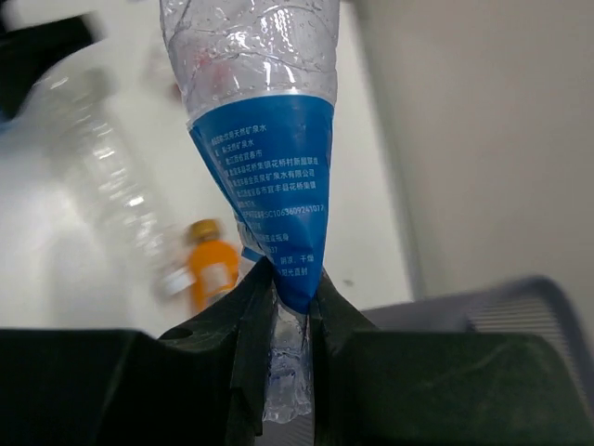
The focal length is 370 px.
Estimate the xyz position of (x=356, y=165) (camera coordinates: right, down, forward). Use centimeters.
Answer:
(9.3, -9.8, 66.0)

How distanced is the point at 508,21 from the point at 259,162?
0.64 metres

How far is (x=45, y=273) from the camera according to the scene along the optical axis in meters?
0.35

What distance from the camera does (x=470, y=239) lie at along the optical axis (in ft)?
2.04

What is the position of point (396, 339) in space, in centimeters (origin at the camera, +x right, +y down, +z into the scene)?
(0.8, 1.1, 3.3)

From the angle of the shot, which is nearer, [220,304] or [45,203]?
[220,304]

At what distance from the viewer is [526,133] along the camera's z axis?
0.55m

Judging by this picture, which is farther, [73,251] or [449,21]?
[449,21]

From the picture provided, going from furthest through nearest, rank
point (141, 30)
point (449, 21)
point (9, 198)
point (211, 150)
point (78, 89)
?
point (449, 21) → point (141, 30) → point (78, 89) → point (9, 198) → point (211, 150)

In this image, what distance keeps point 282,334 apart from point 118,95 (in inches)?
17.06

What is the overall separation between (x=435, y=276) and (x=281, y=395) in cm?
61.6

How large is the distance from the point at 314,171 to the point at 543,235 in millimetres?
544

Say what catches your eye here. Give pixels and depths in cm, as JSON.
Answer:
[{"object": "blue-labelled bottle", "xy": [264, 139], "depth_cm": 10.7}]

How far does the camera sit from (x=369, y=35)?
2.594ft

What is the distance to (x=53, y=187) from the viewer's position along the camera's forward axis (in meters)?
0.38

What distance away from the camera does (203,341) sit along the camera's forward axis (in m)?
0.07

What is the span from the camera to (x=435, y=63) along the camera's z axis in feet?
2.20

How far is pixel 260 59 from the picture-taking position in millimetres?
107
